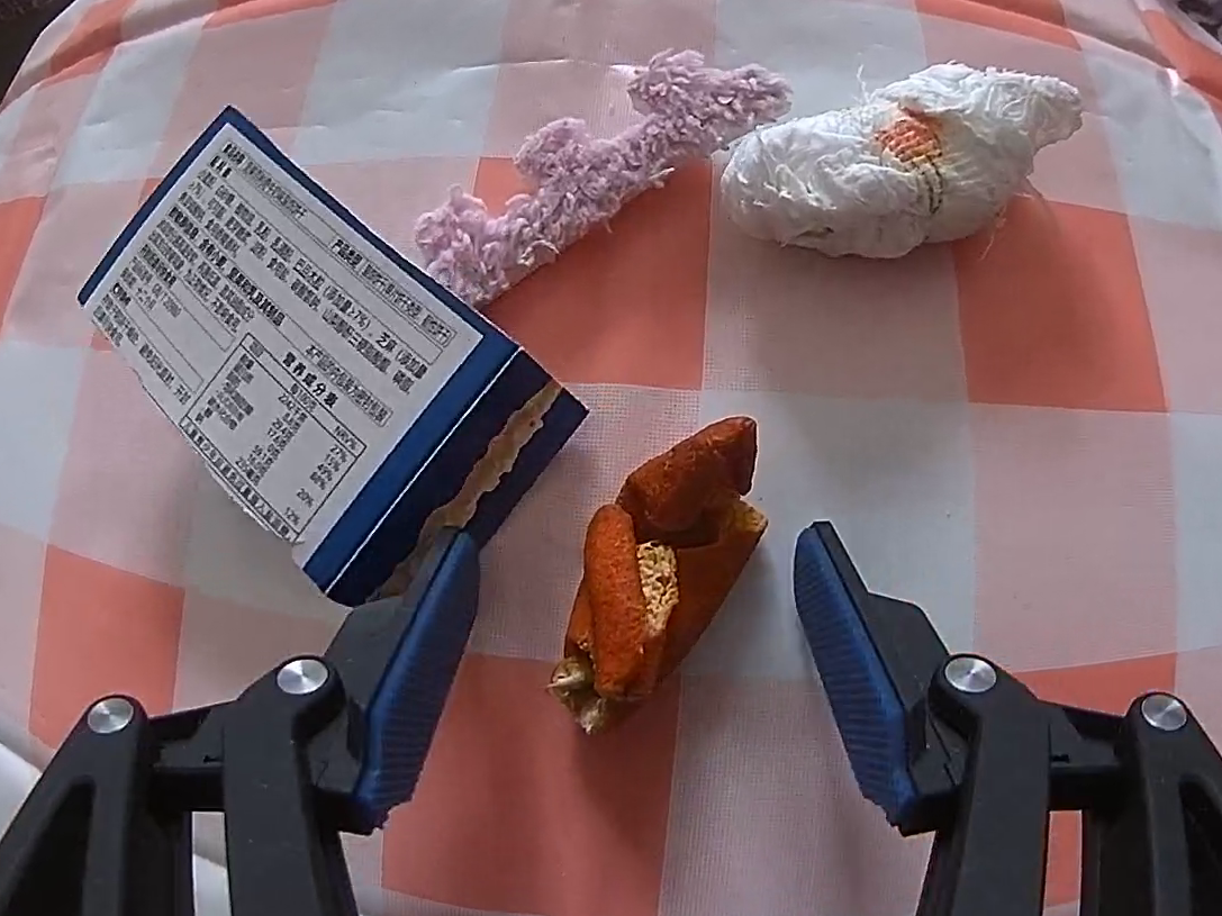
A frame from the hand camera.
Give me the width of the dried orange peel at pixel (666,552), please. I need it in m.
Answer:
Looks like 0.027 meters.
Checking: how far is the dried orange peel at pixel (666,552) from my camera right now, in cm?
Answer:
The depth is 11.2 centimeters.
